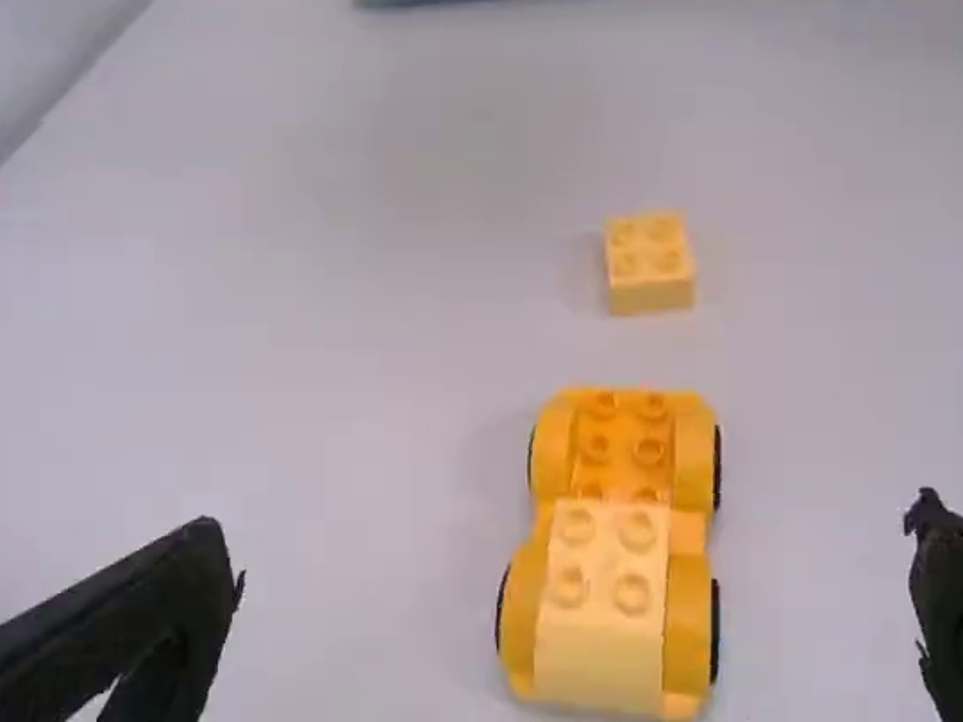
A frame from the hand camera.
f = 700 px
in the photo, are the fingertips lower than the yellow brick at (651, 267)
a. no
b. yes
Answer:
b
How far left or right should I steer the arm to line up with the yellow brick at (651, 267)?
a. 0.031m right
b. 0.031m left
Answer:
a
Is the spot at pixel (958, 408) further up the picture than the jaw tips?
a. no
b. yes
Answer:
b
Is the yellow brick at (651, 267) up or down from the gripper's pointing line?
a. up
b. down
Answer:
b
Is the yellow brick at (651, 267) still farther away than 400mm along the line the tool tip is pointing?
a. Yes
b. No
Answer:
b
